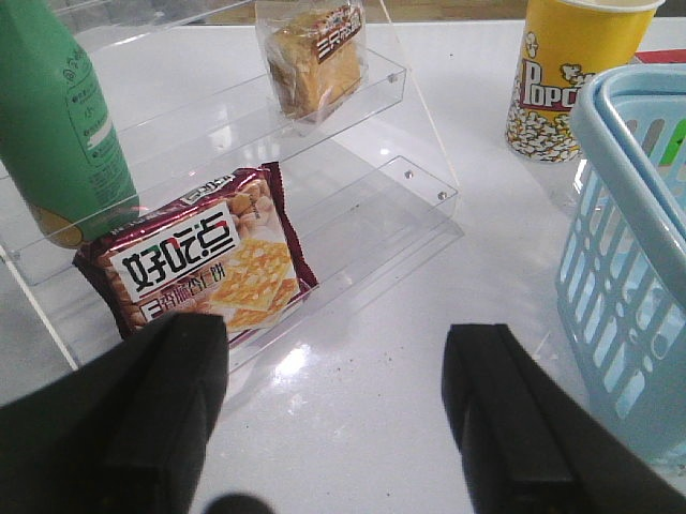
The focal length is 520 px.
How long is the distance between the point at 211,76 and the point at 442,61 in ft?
1.044

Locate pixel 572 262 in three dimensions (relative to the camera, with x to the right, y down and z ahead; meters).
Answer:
(0.173, 0.023, 0.400)

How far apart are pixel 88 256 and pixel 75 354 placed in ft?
0.437

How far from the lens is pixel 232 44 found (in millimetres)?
770

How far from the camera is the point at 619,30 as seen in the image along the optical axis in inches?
18.09

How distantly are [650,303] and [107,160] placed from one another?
1.086 ft

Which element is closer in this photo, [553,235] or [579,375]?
[579,375]

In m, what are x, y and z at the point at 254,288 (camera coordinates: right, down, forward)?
(-0.066, 0.041, 0.386)

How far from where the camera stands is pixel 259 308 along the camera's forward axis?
1.304ft

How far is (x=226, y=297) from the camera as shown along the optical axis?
1.218 feet

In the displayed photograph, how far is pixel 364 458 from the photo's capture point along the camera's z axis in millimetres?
355

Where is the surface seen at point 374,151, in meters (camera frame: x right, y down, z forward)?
(0.035, -0.093, 0.595)

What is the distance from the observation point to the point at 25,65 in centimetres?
26.8

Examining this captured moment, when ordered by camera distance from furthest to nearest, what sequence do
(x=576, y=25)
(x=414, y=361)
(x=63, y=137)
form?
(x=576, y=25)
(x=414, y=361)
(x=63, y=137)

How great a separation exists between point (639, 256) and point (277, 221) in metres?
0.233

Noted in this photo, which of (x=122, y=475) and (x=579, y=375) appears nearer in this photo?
(x=122, y=475)

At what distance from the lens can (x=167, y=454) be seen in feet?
0.243

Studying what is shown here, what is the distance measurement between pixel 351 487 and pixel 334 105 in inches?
11.46

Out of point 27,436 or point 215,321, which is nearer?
point 27,436

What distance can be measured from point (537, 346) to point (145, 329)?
1.228ft

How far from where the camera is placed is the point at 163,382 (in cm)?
8.9

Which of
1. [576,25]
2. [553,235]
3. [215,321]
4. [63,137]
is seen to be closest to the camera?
[215,321]

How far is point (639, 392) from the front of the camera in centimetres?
32.0
